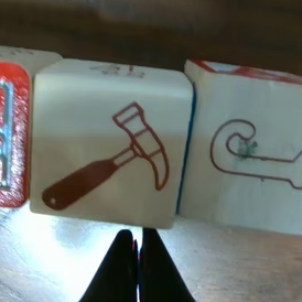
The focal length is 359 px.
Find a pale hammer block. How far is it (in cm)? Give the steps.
Pixel: (111, 141)
Edges: (32, 133), (185, 151)
Apparent size = √((185 − 32)² + (151 − 133)²) = 154 px
Physical size ≈ 3.0 cm
Depth = focal length × physical size ÷ apparent size = 359 × 3.0 ÷ 154 = 7.0 cm
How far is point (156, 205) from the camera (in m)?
0.072
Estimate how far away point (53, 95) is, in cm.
6.7
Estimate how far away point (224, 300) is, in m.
0.112
